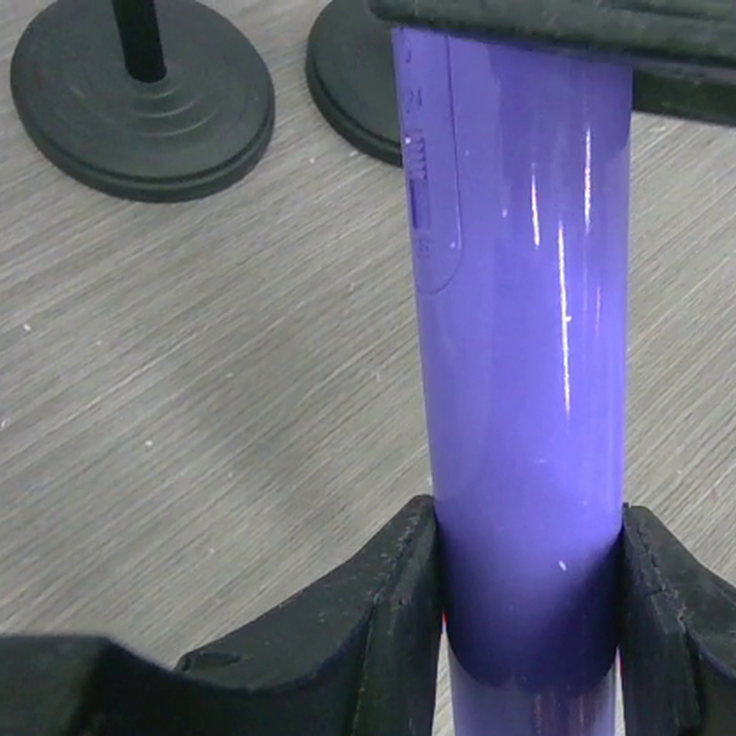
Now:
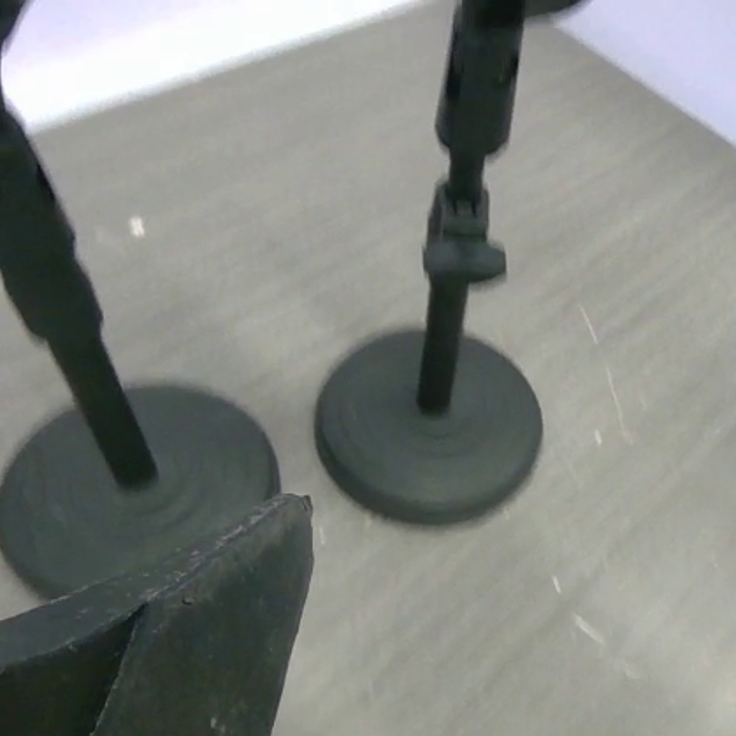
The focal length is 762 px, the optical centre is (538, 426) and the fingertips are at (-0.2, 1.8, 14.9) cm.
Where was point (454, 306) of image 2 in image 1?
out of view
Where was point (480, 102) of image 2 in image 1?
out of view
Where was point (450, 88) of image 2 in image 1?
out of view
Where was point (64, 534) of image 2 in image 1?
[81, 108]
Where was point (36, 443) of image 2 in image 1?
[44, 19]
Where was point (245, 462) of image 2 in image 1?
[245, 81]
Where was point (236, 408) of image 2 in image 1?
[234, 28]
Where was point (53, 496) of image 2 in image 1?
[68, 72]
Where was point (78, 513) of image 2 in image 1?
[94, 92]
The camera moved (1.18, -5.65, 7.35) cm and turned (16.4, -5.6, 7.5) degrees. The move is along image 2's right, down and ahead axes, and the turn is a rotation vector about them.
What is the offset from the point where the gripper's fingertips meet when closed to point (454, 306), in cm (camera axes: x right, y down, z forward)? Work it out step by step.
Same point in image 1: out of view, so can't triangulate
Depth ≈ 29.2 cm
Right of the camera = (x − centre x) × depth ÷ focal length = (454 − 538) × 29.2 ÷ 762 = -3.2 cm
Down from the camera = (y − centre y) × depth ÷ focal length = (306 − 426) × 29.2 ÷ 762 = -4.6 cm
From the fingertips = (right, down, depth) − fingertips = (-3.2, -4.6, 29.2) − (-0.2, 1.8, 14.9) = (-3.0, -6.4, 14.3) cm
Between the fingers? no
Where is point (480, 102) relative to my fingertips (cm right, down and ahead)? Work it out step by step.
Same point in image 1: out of view, so can't triangulate
Depth ≈ 22.8 cm
Right of the camera = (x − centre x) × depth ÷ focal length = (480 − 538) × 22.8 ÷ 762 = -1.7 cm
Down from the camera = (y − centre y) × depth ÷ focal length = (102 − 426) × 22.8 ÷ 762 = -9.7 cm
From the fingertips = (right, down, depth) − fingertips = (-1.7, -9.7, 22.8) − (-0.2, 1.8, 14.9) = (-1.5, -11.5, 7.9) cm
Between the fingers? no
